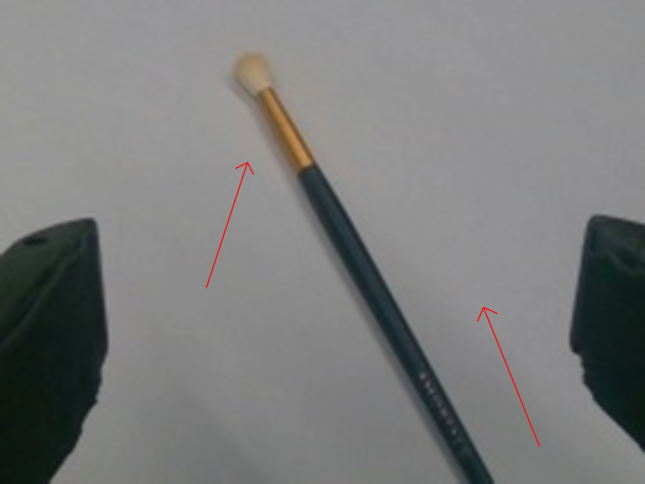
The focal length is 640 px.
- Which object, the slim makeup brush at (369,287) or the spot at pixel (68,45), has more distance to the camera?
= spot at pixel (68,45)
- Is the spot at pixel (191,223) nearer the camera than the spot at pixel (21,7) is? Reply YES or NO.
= YES.
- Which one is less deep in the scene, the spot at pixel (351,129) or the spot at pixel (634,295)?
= spot at pixel (634,295)
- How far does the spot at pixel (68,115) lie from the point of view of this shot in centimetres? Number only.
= 19.7
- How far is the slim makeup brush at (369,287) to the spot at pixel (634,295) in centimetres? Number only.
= 10.3
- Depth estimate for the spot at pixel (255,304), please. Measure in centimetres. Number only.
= 17.8
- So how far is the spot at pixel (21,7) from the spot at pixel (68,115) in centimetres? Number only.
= 5.5
